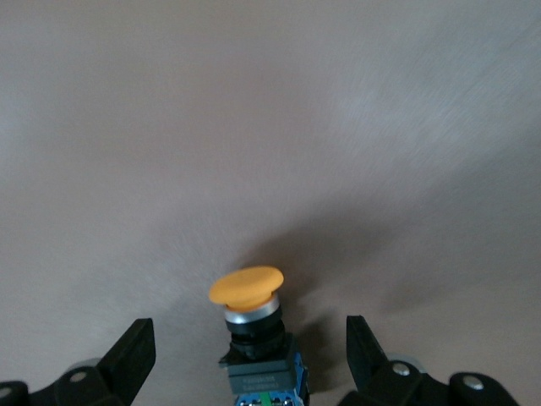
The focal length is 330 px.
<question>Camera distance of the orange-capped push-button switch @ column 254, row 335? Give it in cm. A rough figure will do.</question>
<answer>16</answer>
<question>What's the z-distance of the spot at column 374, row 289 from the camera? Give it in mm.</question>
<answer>174</answer>
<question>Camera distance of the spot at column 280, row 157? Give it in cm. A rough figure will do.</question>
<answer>18</answer>
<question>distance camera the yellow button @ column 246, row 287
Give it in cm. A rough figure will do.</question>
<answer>16</answer>
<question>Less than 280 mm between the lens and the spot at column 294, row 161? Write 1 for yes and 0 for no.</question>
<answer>1</answer>
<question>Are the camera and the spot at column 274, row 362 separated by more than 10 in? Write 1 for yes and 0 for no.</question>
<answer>0</answer>
